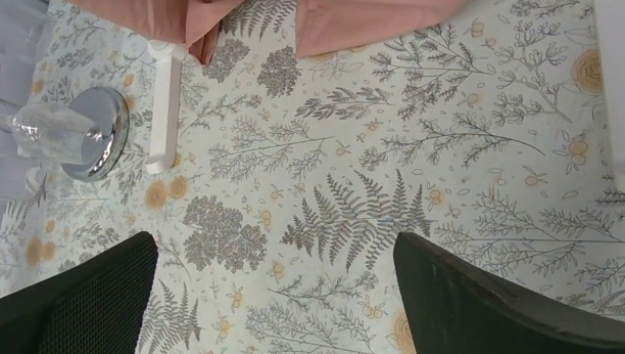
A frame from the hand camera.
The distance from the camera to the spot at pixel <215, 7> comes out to 522 millimetres.
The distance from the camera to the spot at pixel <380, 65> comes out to 464 millimetres.
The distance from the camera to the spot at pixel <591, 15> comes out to 386 millimetres.
